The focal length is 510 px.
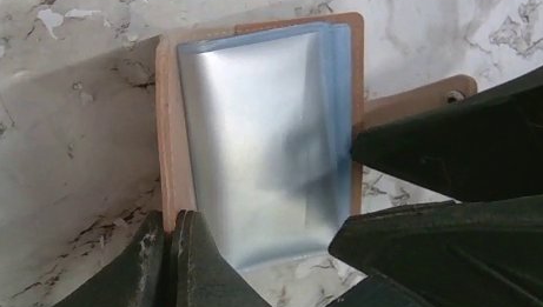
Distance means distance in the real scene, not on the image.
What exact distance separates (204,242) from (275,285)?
0.494 feet

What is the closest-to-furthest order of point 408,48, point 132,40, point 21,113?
point 21,113 → point 132,40 → point 408,48

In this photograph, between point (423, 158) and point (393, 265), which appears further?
point (423, 158)

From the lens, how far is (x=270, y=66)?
0.19 meters

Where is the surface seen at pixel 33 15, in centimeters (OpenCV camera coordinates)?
(-7.3, -4.3, 14.9)

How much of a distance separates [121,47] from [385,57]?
0.15m

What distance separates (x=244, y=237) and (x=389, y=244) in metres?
0.06

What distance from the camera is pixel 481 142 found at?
209mm

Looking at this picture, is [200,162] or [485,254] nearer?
[485,254]

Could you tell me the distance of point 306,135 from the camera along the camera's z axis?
0.679 feet

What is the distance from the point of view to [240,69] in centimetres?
18.6

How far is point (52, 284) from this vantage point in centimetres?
17.1

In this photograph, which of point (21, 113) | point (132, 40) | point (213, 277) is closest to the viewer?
point (213, 277)

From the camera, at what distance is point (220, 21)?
7.88 inches

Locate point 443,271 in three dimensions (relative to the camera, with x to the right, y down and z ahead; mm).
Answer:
(51, 36, 162)

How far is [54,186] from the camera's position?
0.541 feet

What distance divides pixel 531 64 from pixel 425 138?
0.793 ft

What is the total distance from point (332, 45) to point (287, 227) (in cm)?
7.5

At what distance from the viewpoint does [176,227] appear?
0.12 m

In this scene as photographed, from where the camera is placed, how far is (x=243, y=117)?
191 millimetres

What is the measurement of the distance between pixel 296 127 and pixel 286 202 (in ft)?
0.10

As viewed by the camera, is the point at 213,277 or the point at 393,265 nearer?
the point at 213,277

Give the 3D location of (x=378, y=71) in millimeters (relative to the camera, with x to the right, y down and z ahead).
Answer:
(55, -43, 278)
